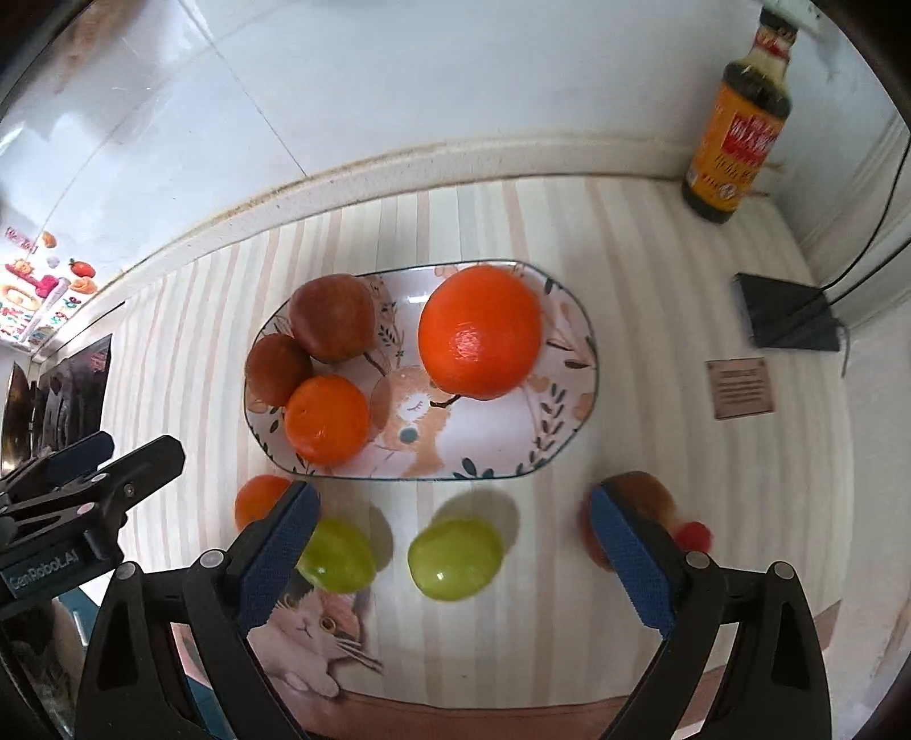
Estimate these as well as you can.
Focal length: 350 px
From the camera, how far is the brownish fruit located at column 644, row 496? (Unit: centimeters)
18 centimeters.
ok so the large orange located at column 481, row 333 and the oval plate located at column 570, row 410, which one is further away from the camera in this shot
The oval plate.
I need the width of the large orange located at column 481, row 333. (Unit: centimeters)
7 centimeters.
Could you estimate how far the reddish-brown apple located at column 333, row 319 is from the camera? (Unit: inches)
9 inches.
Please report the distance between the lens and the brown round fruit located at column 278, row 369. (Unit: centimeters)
23 centimeters.
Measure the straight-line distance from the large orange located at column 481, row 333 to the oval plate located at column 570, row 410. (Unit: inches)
3 inches.
